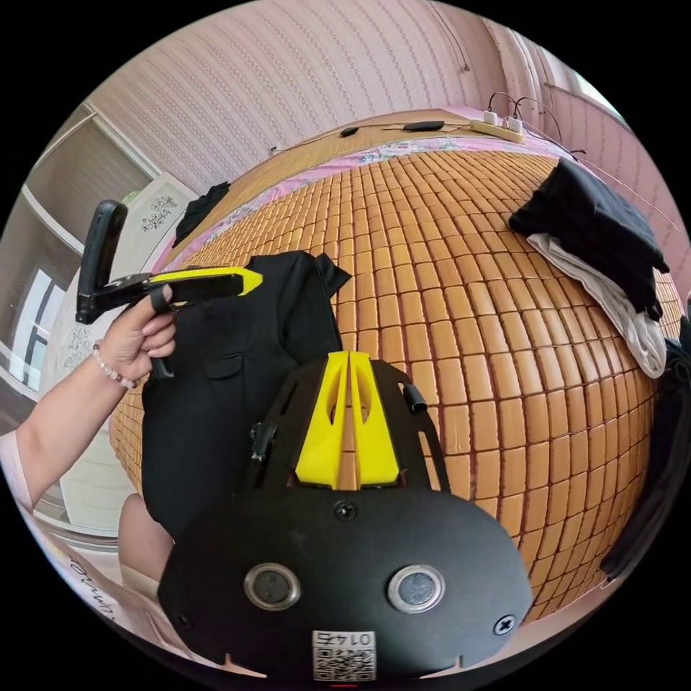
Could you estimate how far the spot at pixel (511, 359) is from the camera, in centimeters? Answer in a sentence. The range from the camera to the spot at pixel (511, 359) is 12.4 centimeters.
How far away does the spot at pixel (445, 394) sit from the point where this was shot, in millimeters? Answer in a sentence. From the viewpoint of this photo, the spot at pixel (445, 394) is 135 millimeters away.
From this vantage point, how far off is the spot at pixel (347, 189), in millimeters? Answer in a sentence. The spot at pixel (347, 189) is at a depth of 303 millimeters.
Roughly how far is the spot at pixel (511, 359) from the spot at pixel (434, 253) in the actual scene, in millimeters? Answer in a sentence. Measured point to point, the spot at pixel (511, 359) and the spot at pixel (434, 253) are 130 millimeters apart.
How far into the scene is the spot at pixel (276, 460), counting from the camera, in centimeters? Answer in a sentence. The distance between the lens and the spot at pixel (276, 460) is 6.0 centimeters.
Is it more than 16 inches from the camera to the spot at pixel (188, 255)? yes
